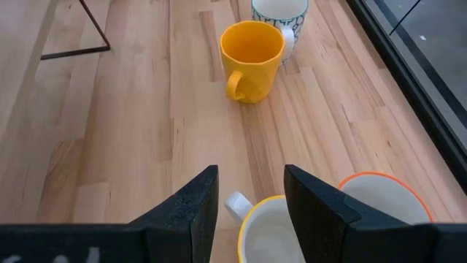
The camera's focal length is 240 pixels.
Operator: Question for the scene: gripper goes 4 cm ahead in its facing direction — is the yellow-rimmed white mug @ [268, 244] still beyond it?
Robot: yes
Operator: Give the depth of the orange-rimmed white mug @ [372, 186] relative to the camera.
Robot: 22.6 cm
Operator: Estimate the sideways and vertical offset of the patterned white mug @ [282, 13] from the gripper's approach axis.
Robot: right by 6.0 cm, then up by 9.8 cm
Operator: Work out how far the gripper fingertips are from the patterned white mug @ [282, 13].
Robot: 31.1 cm
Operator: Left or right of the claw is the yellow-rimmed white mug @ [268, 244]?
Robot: right
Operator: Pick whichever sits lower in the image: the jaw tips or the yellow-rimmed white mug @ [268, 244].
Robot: the yellow-rimmed white mug @ [268, 244]
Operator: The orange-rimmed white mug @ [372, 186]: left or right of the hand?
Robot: right
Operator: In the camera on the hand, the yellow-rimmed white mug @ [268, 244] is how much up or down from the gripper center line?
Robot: down by 14.6 cm
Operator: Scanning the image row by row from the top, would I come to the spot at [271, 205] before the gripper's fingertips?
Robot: no
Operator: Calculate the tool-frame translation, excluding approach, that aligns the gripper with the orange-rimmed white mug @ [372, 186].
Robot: right by 12.3 cm, then down by 7.3 cm
